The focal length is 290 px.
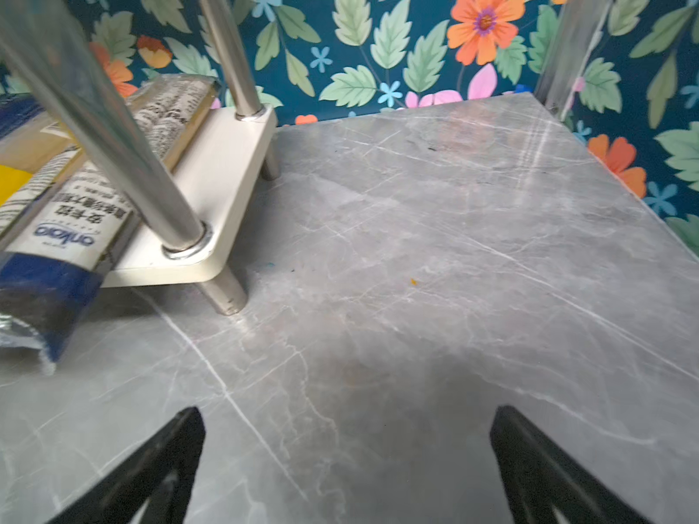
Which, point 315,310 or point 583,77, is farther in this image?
point 583,77

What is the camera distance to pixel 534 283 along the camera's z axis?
21.0 centimetres

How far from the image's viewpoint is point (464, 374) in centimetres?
17.8

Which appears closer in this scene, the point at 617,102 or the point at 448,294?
the point at 448,294

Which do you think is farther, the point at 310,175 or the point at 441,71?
the point at 441,71

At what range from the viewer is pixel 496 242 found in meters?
0.236

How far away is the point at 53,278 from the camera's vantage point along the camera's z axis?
5.68 inches

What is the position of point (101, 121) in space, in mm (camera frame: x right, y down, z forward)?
(-103, -55, 118)

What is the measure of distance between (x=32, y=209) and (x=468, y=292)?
271 millimetres

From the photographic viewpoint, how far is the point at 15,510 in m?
0.162

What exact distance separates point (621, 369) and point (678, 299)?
0.227ft

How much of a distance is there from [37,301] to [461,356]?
0.740 feet

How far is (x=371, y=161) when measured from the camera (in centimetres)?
32.3

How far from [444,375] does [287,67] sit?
39.1 cm

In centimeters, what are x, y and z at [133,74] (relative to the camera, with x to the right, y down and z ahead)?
(-29.0, -23.6, 38.4)

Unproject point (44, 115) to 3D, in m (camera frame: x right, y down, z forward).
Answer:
(-0.272, -0.123, 0.255)

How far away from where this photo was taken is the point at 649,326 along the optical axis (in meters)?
0.183

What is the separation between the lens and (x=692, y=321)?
0.181 meters

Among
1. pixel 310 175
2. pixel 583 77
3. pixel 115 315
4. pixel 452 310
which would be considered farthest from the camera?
pixel 583 77

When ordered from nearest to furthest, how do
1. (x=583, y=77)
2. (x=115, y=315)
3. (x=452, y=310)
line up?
(x=452, y=310) < (x=115, y=315) < (x=583, y=77)

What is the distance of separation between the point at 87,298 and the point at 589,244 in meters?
0.329

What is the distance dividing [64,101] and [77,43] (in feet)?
0.070

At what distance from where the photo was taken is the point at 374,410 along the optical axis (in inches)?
6.77
